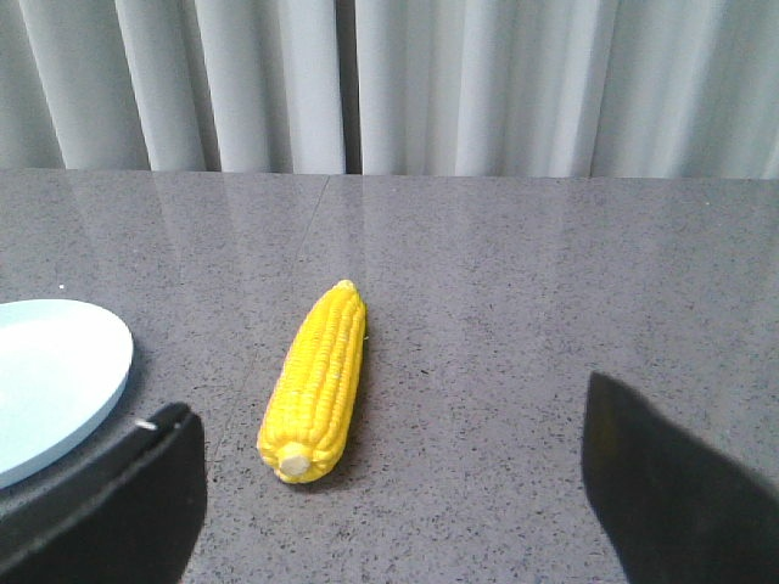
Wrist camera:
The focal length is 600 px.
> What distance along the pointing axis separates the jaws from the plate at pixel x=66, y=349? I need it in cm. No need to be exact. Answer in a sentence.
I'd say 29 centimetres.
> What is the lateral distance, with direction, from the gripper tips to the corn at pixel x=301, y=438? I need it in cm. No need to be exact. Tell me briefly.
5 centimetres left, more or less.
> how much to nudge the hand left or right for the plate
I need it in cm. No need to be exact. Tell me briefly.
Probably 24 centimetres left.
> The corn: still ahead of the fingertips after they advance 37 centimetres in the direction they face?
Nope
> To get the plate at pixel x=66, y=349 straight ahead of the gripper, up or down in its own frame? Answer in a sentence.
You'd move down.
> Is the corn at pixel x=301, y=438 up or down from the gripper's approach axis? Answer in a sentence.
The gripper should go down.
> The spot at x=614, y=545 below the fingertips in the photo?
Yep.
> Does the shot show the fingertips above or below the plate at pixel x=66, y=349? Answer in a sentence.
In the shot, the fingertips are below the plate at pixel x=66, y=349.
